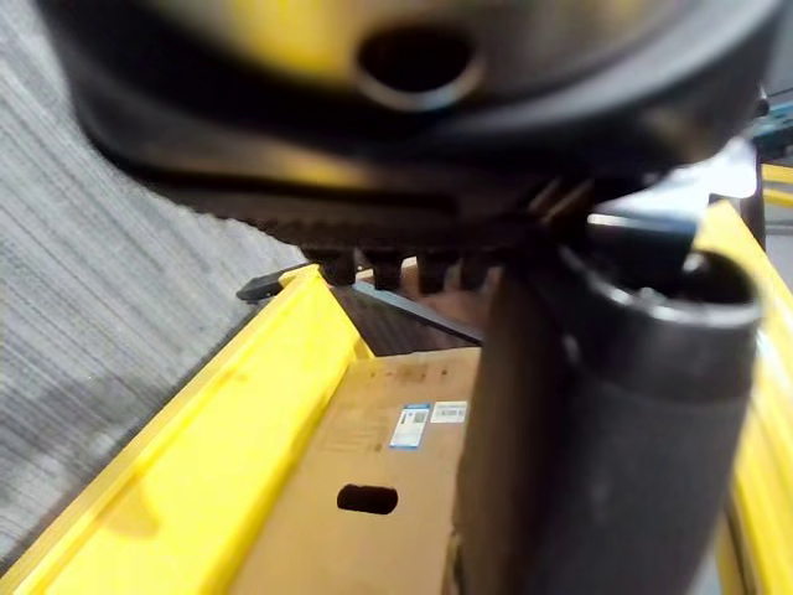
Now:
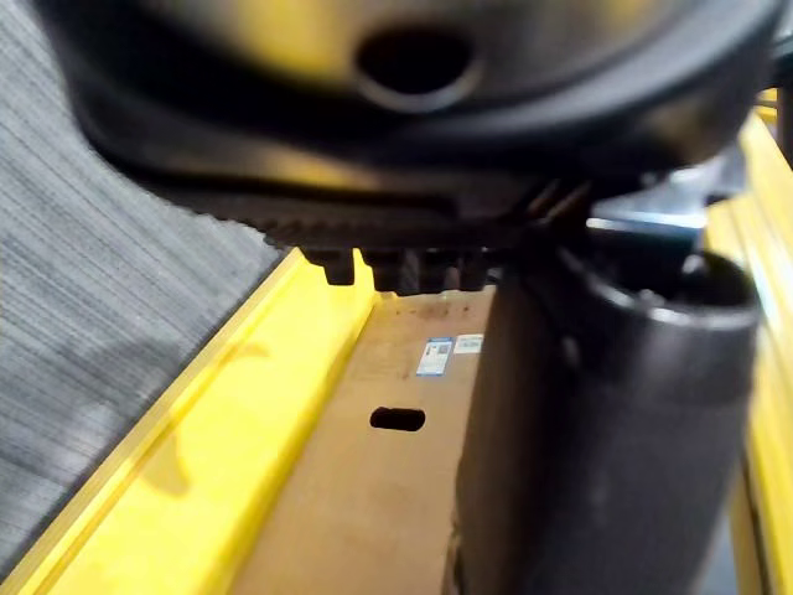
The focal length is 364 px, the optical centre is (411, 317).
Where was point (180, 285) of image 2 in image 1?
[140, 342]
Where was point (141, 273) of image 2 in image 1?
[99, 329]
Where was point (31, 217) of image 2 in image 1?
out of view
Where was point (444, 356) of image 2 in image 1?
[420, 425]
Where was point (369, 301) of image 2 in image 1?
[343, 362]
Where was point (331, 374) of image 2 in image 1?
[298, 443]
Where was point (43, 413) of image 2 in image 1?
out of view
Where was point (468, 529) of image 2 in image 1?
on the gripper
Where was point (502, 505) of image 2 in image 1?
on the gripper
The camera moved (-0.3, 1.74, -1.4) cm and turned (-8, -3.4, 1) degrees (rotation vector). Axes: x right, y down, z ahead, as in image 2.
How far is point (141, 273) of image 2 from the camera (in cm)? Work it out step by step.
Match in image 1: (99, 329)
Lens distortion: small
Corrected for the turn = (99, 329) rotated by (8, 3.4, -1) degrees = (133, 284)
Parallax in y = 284 − 273 = 11 px
Pixels from centre = 284 − 317 = -33 px
Depth = (focal length × move down − pixels from centre × move ahead) / parallax = (364 × 1.74 − (-33) × (-1.4)) / 11 = (633.36 − 46.2) / 11 = 587.16 / 11 = 53.4 cm
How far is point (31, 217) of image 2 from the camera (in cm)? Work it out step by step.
Match in image 1: out of view, so can't triangulate
Depth ≈ 45.7 cm
